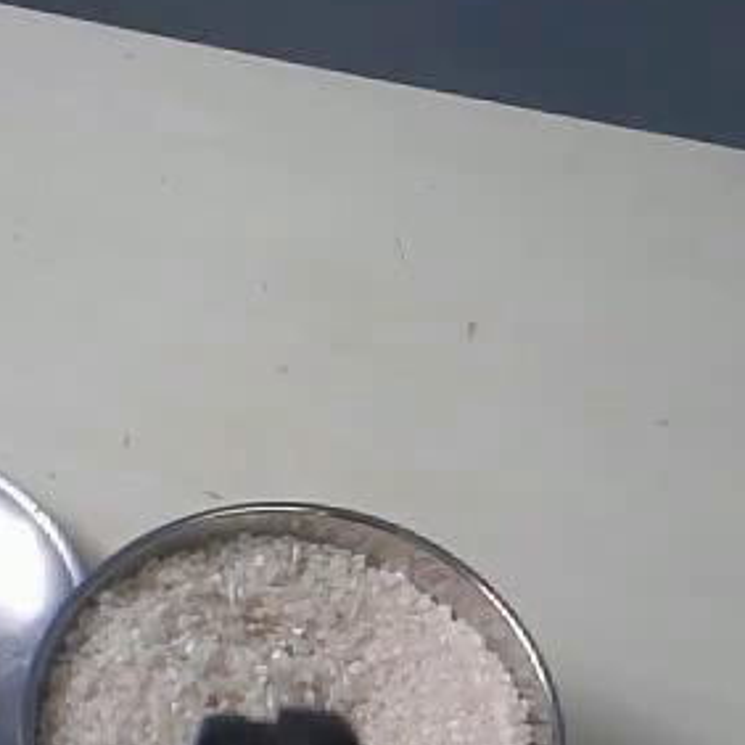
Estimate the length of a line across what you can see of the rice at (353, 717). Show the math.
True size ≈ 12.7 cm
Edges: (46, 696), (528, 730)
Apparent size = √((528 - 46)² + (730 - 696)²) = 483 px
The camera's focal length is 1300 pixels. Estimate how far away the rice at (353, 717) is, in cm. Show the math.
Distance from the camera = focal length · true size / apparent size = 1300 · 12.7 / 483 = 34.2 cm
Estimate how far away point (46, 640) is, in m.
0.343
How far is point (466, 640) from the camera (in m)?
0.365
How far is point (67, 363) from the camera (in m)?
0.513
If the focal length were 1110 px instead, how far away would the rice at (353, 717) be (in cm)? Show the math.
Distance from the camera = focal length · true size / apparent size = 1110 · 12.7 / 483 = 29.2 cm
